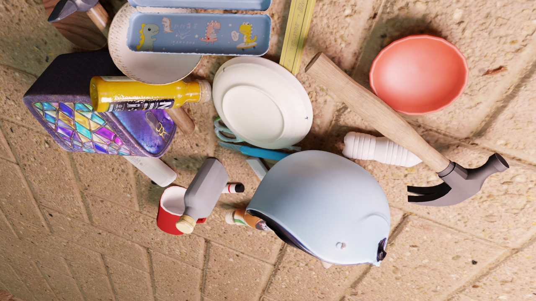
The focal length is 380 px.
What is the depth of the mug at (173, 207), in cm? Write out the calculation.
Edge pixels: (173, 185), (170, 234)
True span ≈ 12.0 cm
Span in the image = √((173 − 170)² + (234 − 185)²) = 49 px
Distance from the camera = focal length × true span / span in the image = 380 × 12.0 / 49 = 93.1 cm
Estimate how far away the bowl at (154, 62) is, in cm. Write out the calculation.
Edge pixels: (110, 56), (202, 56)
True span ≈ 14.1 cm
Span in the image = 202 − 110 = 92 px
Distance from the camera = focal length × true span / span in the image = 380 × 14.1 / 92 = 58.2 cm
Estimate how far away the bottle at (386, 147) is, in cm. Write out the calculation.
Edge pixels: (343, 149), (421, 161)
True span ≈ 12.9 cm
Span in the image = √((421 − 343)² + (161 − 149)²) = 79 px
Distance from the camera = focal length × true span / span in the image = 380 × 12.9 / 79 = 62.1 cm
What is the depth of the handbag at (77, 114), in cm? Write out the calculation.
Edge pixels: (59, 55), (158, 157)
True span ≈ 26.7 cm
Span in the image = √((158 − 59)² + (157 − 55)²) = 142 px
Distance from the camera = focal length × true span / span in the image = 380 × 26.7 / 142 = 71.5 cm
